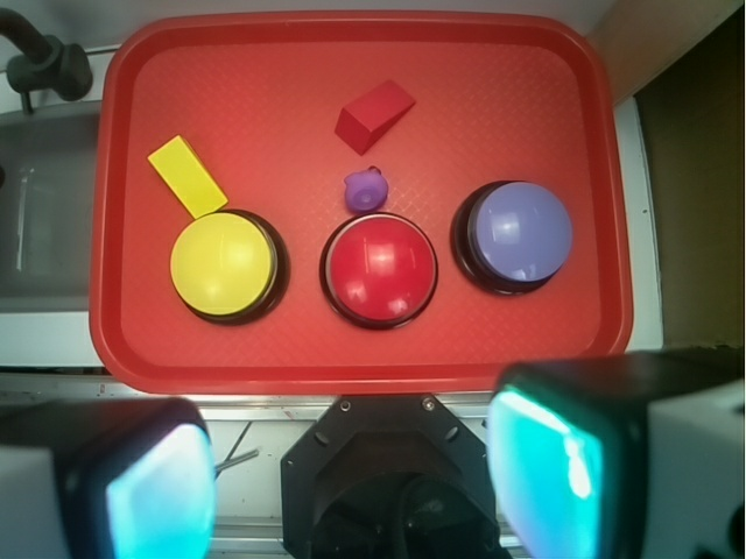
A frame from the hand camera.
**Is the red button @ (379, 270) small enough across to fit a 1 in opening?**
no

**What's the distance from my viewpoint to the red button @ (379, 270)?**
26.1 cm

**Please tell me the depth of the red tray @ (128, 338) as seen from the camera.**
28.7 cm

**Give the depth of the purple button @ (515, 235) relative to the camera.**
26.4 cm

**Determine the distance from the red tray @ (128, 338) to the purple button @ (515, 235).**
29.5 cm

